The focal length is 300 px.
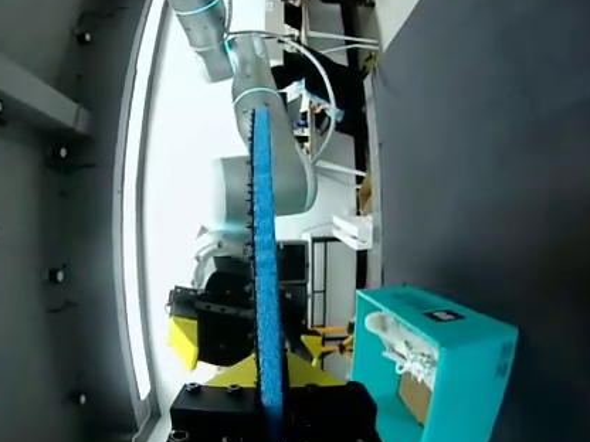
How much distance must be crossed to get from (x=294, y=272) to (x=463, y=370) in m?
2.454

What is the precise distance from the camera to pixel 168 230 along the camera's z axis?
304.9 cm

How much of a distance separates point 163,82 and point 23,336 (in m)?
3.128

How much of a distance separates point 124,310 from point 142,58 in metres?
2.783

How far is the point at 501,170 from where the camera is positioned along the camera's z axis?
36.5cm

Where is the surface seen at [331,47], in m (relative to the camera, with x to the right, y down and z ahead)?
(0.457, -2.063, 3.115)

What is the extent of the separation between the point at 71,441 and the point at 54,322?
1396 millimetres

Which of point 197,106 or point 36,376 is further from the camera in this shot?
point 197,106

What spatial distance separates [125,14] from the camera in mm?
2726

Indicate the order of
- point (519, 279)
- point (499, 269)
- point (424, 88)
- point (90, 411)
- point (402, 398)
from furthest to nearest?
point (90, 411)
point (402, 398)
point (424, 88)
point (499, 269)
point (519, 279)

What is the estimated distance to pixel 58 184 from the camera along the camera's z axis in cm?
244.3

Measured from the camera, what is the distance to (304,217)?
10.497ft

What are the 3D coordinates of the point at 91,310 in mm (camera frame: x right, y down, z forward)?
(-2194, 949, 2592)

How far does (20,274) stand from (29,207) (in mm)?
627

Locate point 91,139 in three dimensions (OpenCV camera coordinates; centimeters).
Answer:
(-219.9, -94.1, 264.9)

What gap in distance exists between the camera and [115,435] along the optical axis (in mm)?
2448

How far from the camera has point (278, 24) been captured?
3080 millimetres

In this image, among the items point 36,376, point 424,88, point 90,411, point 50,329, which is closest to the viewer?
point 424,88

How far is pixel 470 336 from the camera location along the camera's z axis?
31.5 cm

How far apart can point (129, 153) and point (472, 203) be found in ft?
10.043

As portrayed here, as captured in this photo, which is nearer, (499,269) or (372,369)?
(499,269)

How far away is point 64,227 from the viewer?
2566 mm

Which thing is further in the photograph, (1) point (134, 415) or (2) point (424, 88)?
(1) point (134, 415)
